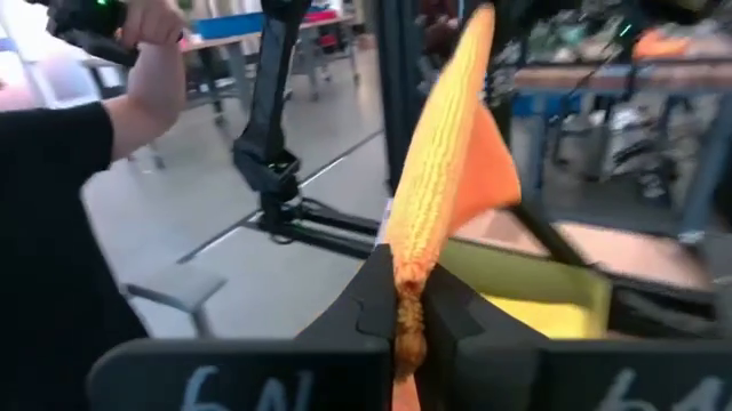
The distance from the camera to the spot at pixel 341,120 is 3.69 m.
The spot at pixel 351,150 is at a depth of 3.06 m.
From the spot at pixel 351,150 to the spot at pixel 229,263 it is 1.45 m.
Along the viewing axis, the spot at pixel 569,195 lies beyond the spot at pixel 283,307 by 0.40 m.
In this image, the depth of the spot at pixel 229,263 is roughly 2.01 m.
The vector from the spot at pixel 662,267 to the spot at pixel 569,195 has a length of 1.85 m.
